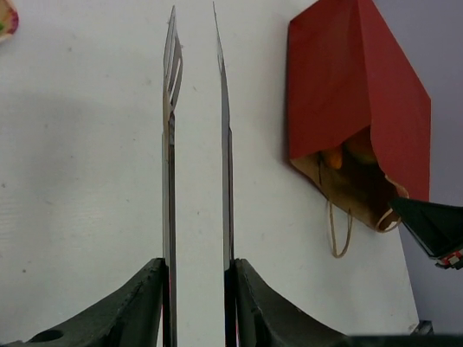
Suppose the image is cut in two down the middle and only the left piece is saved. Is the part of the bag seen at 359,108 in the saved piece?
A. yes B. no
B. no
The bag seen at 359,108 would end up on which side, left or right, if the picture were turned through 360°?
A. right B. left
A. right
